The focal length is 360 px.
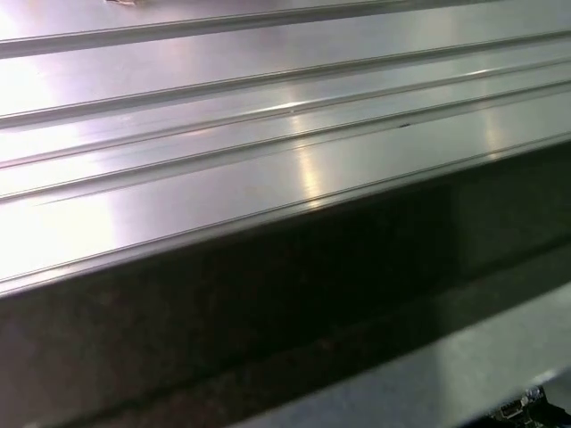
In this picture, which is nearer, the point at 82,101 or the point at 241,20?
the point at 82,101

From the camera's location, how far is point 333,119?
213 millimetres

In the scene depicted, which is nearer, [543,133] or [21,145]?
[21,145]

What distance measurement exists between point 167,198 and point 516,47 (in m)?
0.263

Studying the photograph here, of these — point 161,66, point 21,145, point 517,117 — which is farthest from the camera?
point 517,117

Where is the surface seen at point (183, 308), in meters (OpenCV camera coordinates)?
(-0.048, 0.044, 0.169)

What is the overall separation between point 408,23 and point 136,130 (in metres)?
0.189

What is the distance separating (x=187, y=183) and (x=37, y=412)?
4.70 inches

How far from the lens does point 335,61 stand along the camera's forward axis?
220 millimetres

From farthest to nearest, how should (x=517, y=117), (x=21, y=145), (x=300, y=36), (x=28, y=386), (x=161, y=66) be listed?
1. (x=517, y=117)
2. (x=300, y=36)
3. (x=161, y=66)
4. (x=21, y=145)
5. (x=28, y=386)

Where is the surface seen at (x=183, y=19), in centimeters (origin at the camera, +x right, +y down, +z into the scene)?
(-5.8, -11.4, 20.1)

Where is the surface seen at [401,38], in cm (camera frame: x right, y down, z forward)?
(7.8, -11.8, 23.2)

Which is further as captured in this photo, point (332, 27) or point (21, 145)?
point (332, 27)

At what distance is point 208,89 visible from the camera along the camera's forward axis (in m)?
0.199

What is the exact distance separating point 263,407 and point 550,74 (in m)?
0.294

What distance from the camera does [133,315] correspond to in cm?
16.3

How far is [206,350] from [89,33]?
0.177 m

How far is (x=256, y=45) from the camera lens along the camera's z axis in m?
0.210

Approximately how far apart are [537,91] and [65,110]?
0.304 metres

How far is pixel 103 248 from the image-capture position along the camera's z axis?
0.572 ft

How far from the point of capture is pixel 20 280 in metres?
0.164

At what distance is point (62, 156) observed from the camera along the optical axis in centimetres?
17.7

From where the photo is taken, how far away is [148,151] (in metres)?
0.187
